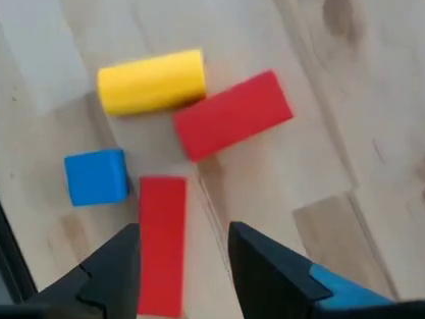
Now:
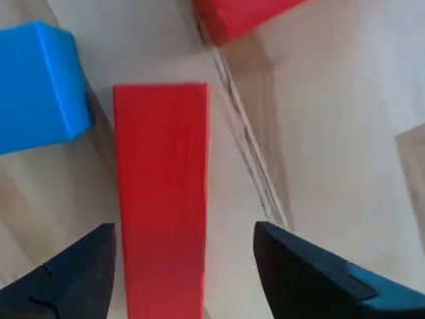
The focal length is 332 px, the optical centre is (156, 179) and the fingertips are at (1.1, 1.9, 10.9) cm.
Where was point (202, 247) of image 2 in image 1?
[182, 267]
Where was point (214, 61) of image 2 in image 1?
[192, 167]
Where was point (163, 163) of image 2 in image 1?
[162, 215]
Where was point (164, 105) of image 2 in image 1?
[164, 187]
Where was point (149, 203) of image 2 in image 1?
[153, 236]
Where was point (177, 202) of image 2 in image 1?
[168, 236]
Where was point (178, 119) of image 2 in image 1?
[170, 194]
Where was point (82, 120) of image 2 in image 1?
[123, 192]
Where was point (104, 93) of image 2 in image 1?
[136, 179]
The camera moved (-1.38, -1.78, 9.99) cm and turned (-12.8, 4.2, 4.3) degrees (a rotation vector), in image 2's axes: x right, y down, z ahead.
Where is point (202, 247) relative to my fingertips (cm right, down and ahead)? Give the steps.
Match in image 1: (182, 267)
Lens distortion: small
Without the rotation = (182, 267) rotated by (12.8, -4.2, -4.3) degrees = (161, 190)
Parallax in y = 190 - 247 = -57 px
Pixels from centre = 190 - 179 = 11 px
Depth = (focal length × move down - pixels from centre × move ahead) / parallax = (332 × (-1.78) - 11 × 9.99) / (-57) = (-590.96 - 109.89) / (-57) = -700.85 / (-57) = 12.3 cm
Right of the camera = (x - centre x) × depth / focal length = (202 - 156) × 12.3 / 332 = 1.7 cm
Down from the camera = (y - centre y) × depth / focal length = (247 - 179) × 12.3 / 332 = 2.5 cm
From the fingertips = (right, down, depth) - fingertips = (1.7, 2.5, 12.3) - (1.1, 1.9, 10.9) = (0.6, 0.6, 1.4) cm
If I closed now, would that point be between the fingertips? maybe
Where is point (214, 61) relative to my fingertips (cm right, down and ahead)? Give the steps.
Match in image 1: (192, 167)
Lens distortion: small
Without the rotation = (192, 167) rotated by (12.8, -4.2, -4.3) degrees = (164, 89)
Parallax in x = 164 - 214 = -50 px
Pixels from centre = 164 - 156 = 8 px
Depth = (focal length × move right - pixels from centre × move ahead) / parallax = (332 × (-1.38) - 8 × 9.99) / (-50) = (-458.16 - 79.92) / (-50) = -538.08 / (-50) = 10.8 cm
Right of the camera = (x - centre x) × depth / focal length = (214 - 156) × 10.8 / 332 = 1.9 cm
Down from the camera = (y - centre y) × depth / focal length = (61 - 179) × 10.8 / 332 = -3.8 cm
From the fingertips = (right, down, depth) - fingertips = (1.9, -3.8, 10.8) - (1.1, 1.9, 10.9) = (0.8, -5.7, -0.1) cm
If I closed now, would that point be between the fingertips? no
